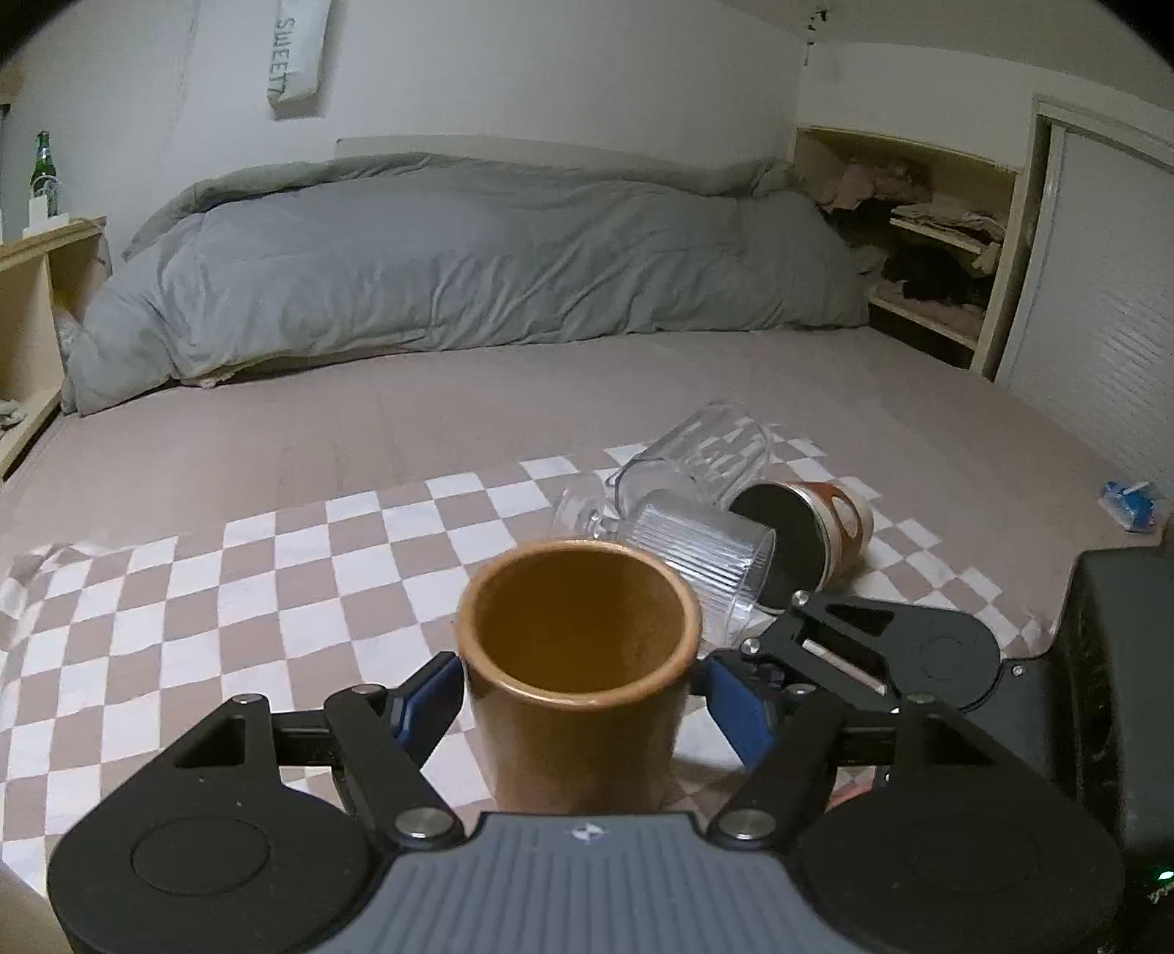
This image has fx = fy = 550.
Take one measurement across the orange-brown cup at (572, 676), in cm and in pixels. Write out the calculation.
True size ~ 5.2 cm
Edge pixels: (468, 676), (687, 676)
Apparent size = 687 - 468 = 219 px
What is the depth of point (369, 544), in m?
0.351
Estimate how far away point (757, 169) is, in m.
1.374
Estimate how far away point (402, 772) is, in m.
0.073
